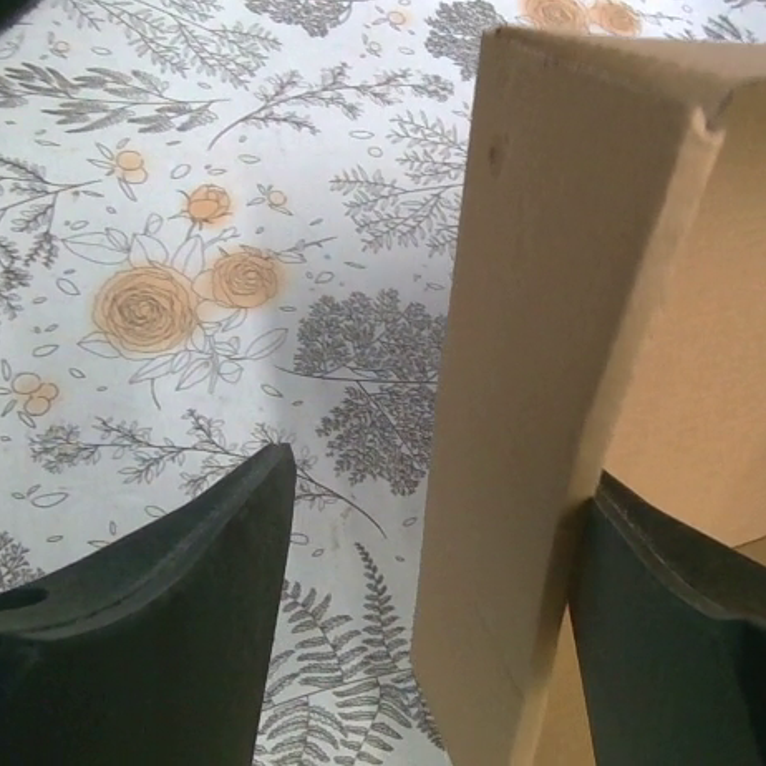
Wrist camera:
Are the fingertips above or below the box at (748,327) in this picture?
below

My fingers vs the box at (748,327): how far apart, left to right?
right by 100 mm

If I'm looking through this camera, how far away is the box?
225 mm

